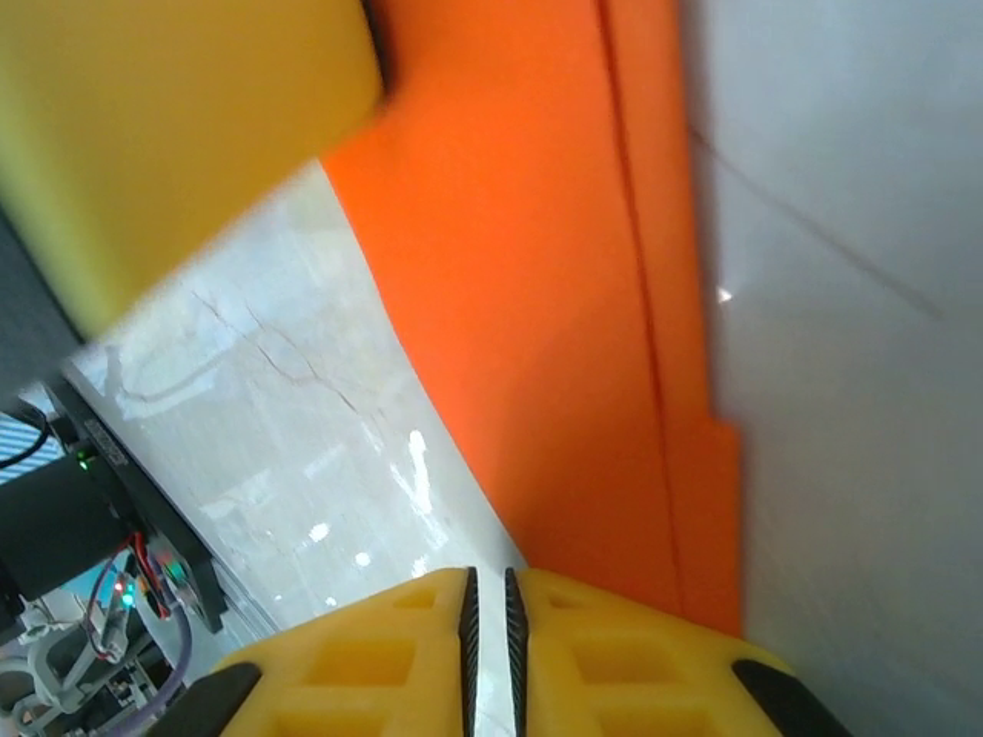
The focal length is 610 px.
The orange paper @ (569, 306) — how much sideways and how much up or down to line up? Translate 0.7 cm right and 5.1 cm up.
